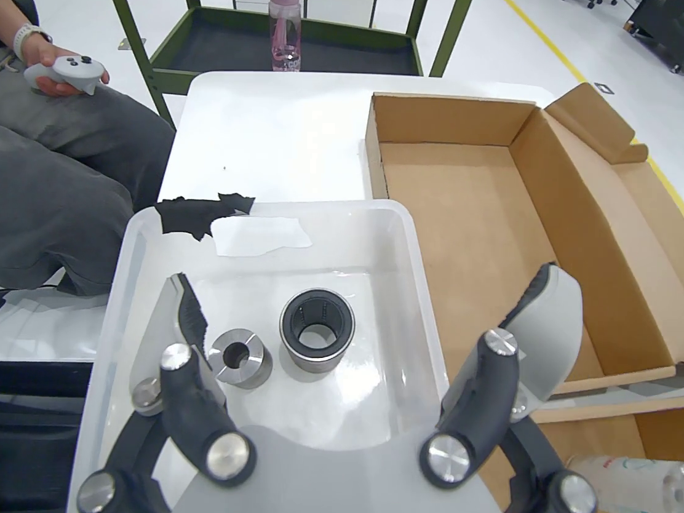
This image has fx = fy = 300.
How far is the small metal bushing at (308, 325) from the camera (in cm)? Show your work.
Real size ≈ 5.2 cm
Opposite edges: (283, 311), (347, 347)
Apparent size = √((347 - 283)² + (347 - 311)²) = 73 px
Depth = focal length × real size / apparent size = 300 × 5.2 / 73 = 21.4 cm
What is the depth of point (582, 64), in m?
1.983
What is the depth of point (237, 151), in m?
0.369
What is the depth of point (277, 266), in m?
0.284
